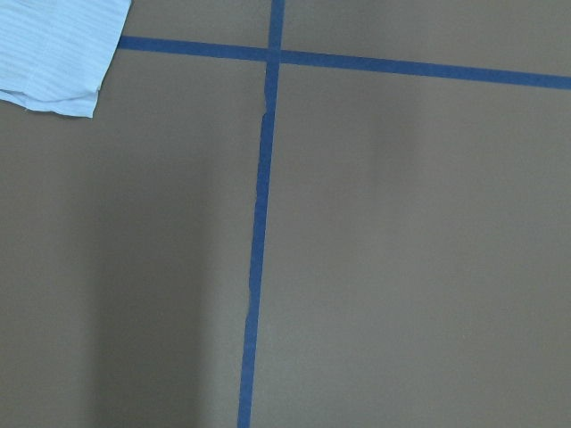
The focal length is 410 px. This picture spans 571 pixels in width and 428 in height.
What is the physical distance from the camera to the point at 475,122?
0.326 metres

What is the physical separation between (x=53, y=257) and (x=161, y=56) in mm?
176

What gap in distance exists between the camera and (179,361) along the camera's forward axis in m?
0.327

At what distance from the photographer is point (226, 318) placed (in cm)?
32.7

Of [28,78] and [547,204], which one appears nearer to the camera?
[28,78]

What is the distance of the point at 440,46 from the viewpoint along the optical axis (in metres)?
0.322

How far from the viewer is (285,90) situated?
0.320 m

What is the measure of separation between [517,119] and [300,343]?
0.815ft

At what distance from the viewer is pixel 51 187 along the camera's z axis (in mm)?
318

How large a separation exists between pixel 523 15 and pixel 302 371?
33.1cm

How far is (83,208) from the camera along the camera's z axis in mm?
319

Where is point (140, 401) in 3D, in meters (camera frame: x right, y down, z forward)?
(-0.116, 0.150, 0.327)

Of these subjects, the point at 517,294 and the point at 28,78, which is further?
the point at 517,294

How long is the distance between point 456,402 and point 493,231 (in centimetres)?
14.3

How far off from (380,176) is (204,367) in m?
0.206

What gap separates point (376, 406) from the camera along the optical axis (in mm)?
333

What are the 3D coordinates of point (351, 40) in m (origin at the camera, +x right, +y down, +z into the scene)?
(0.051, -0.134, 0.320)

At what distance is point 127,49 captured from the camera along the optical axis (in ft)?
1.035

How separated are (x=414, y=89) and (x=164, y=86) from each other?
0.636ft

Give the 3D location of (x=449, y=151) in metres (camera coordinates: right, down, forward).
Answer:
(0.129, -0.049, 0.326)
